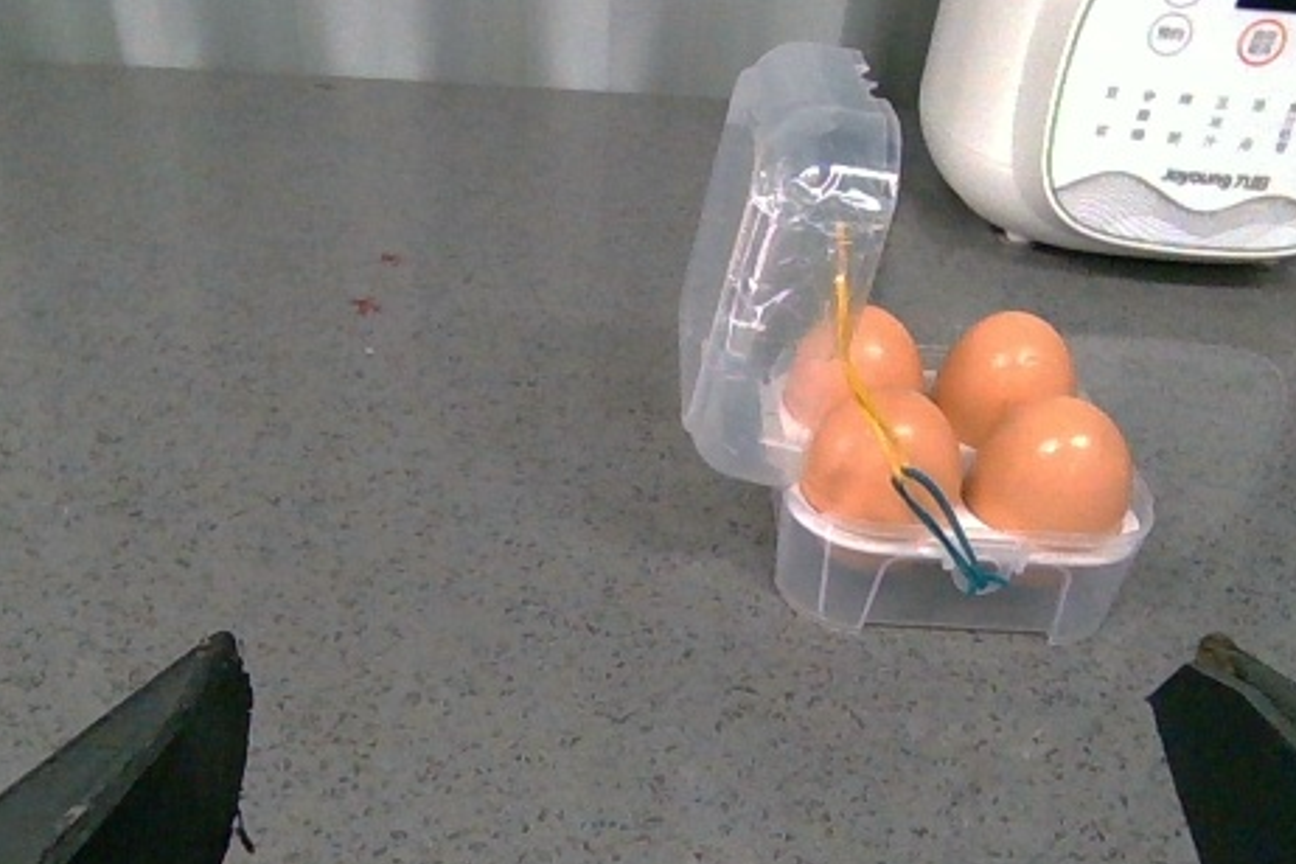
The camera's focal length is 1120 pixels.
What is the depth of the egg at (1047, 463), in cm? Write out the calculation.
Physical size ≈ 4.0 cm
Endpoints: (975, 461), (1132, 467)
Size in the image = √((1132 − 975)² + (467 − 461)²) = 157 px
Depth = focal length × physical size / size in the image = 1120 × 4.0 / 157 = 28.5 cm
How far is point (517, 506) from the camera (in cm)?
35.2
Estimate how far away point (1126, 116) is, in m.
0.478
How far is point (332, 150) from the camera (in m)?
0.645
